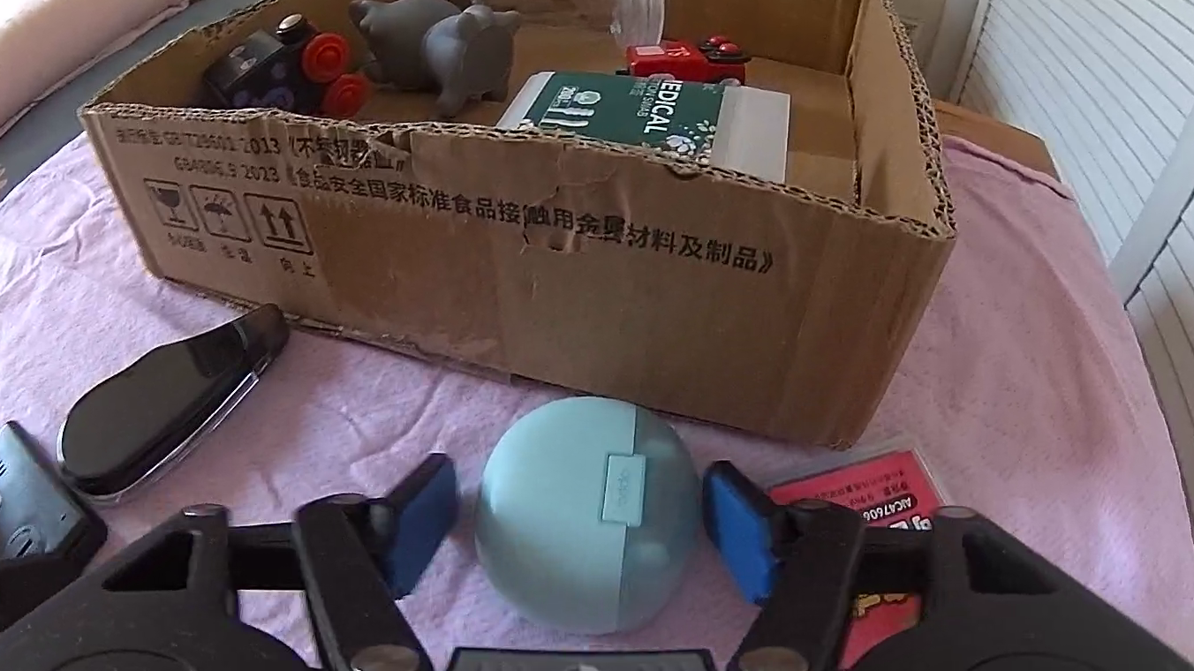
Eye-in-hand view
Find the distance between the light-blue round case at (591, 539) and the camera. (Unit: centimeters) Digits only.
11.9
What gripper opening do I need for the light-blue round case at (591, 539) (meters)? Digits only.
0.044
